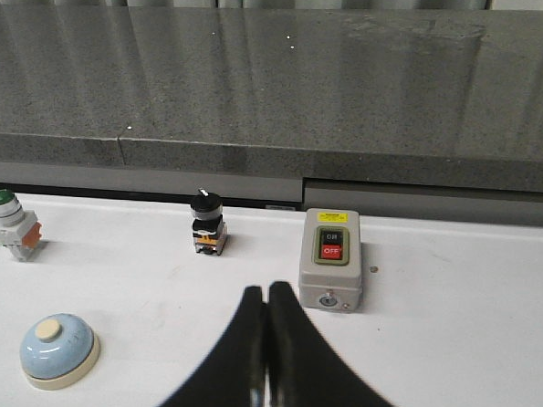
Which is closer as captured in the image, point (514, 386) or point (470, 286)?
point (514, 386)

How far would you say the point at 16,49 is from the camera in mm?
780

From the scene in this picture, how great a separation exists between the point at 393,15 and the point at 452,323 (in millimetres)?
705

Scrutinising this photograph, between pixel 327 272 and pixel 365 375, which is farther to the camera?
pixel 327 272

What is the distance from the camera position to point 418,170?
503 millimetres

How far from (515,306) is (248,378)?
1.477 feet

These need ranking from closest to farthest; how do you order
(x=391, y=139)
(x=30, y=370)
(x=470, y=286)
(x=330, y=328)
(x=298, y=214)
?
1. (x=30, y=370)
2. (x=330, y=328)
3. (x=470, y=286)
4. (x=391, y=139)
5. (x=298, y=214)

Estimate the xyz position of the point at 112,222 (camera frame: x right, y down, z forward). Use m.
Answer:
(-0.197, 0.023, 0.556)

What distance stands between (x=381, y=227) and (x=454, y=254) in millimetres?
84

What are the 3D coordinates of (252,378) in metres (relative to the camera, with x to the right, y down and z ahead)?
(-0.003, 0.028, 0.073)

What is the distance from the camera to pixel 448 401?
371 millimetres

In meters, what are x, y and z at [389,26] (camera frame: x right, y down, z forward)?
(0.225, -0.338, 0.864)

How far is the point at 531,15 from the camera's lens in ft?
3.00

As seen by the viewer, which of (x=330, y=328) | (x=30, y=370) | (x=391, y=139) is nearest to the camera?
(x=30, y=370)

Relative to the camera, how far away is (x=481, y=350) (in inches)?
16.05

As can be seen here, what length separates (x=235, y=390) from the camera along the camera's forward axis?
69 mm

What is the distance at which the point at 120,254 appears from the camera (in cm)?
51.2

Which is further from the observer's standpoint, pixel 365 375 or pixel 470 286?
pixel 470 286

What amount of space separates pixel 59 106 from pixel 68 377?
0.37m

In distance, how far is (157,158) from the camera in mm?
539

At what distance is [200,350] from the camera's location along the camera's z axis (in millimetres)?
411

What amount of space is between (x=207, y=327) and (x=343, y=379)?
377mm

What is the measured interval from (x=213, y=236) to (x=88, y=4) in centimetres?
84.4
